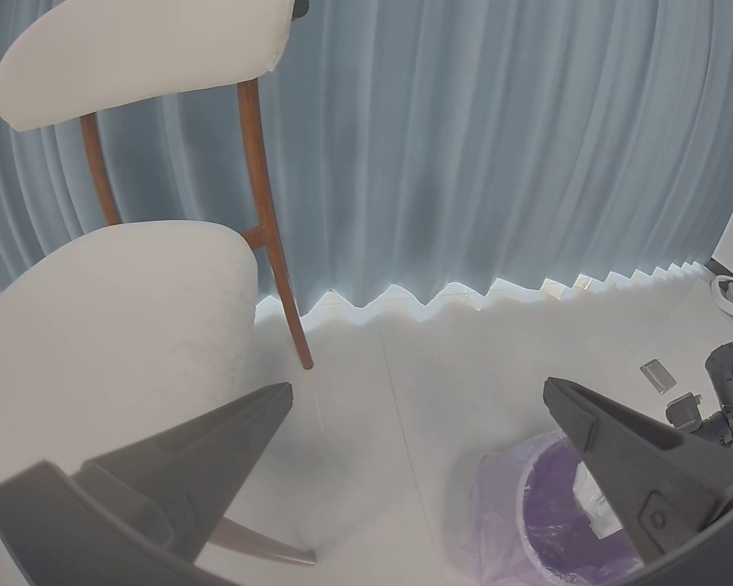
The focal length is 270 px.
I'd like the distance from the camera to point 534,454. 0.288 metres.
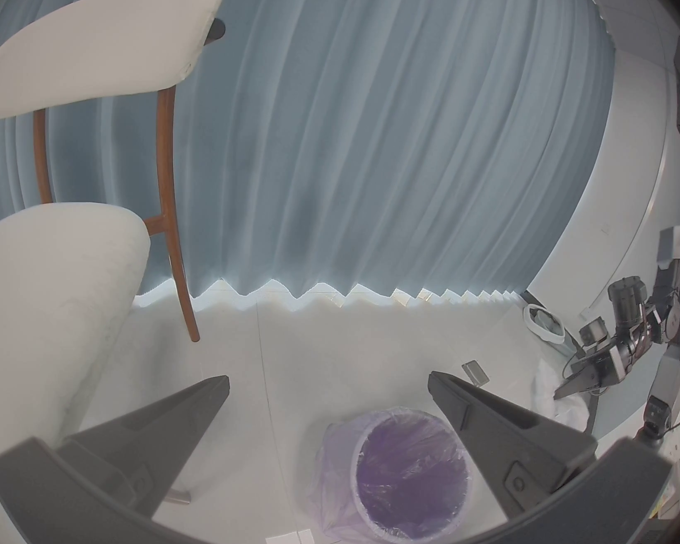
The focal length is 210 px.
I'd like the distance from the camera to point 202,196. 0.492 metres.
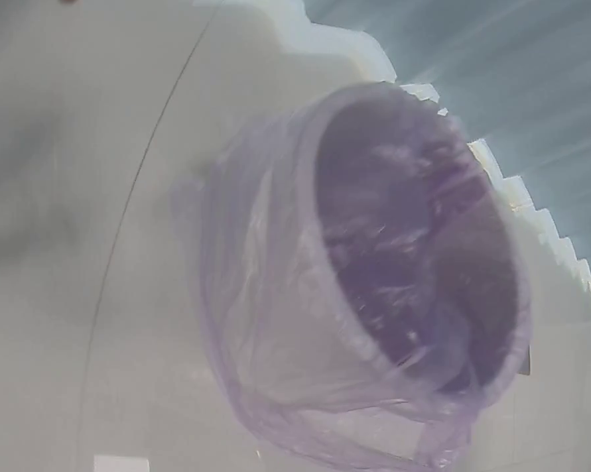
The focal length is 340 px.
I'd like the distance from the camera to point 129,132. 0.395 metres.
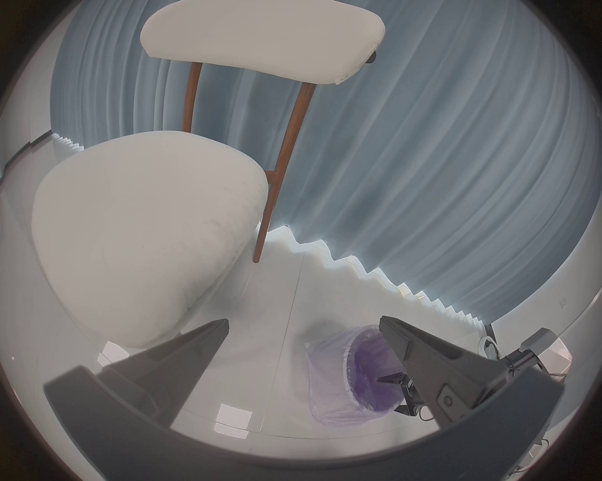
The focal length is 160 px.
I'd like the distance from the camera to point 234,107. 0.439 metres.
